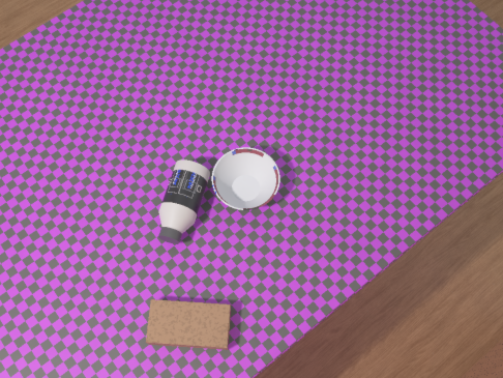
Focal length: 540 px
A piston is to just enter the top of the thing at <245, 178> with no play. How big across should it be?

9.1cm

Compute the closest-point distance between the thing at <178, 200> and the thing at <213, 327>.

7.9cm

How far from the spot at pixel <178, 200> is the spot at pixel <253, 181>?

12.2cm

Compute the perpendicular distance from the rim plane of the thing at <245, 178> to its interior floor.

3.6cm

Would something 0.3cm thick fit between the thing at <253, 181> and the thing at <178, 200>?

yes

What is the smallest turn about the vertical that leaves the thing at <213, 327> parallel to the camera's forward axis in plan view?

88°

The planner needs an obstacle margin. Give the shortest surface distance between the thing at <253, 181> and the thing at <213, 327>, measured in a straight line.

12.8cm

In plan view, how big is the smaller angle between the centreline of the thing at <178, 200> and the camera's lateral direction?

75°

